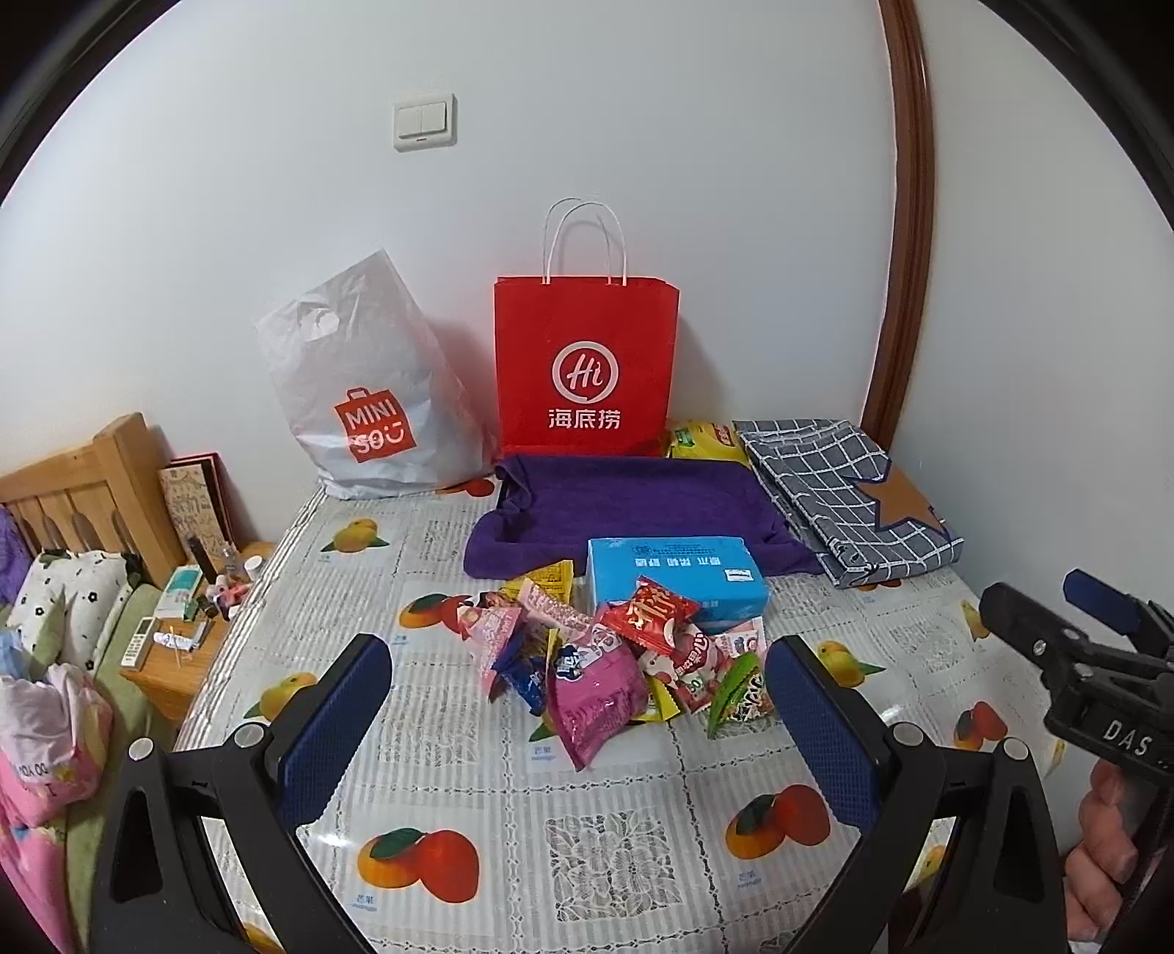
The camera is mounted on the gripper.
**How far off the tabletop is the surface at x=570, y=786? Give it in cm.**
0.0 cm

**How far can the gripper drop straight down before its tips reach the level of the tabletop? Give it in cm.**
20.6 cm

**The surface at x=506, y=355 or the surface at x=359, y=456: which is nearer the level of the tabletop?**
the surface at x=359, y=456

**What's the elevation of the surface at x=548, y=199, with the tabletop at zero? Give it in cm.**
38.8 cm

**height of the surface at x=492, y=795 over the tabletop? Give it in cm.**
0.0 cm

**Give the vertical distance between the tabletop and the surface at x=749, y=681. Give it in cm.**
5.2 cm

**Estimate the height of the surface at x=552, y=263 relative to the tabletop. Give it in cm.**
29.0 cm

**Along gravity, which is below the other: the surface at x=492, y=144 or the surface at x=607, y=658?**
the surface at x=607, y=658

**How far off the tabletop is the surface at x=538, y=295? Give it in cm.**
25.2 cm

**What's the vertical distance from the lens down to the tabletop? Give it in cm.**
30.5 cm

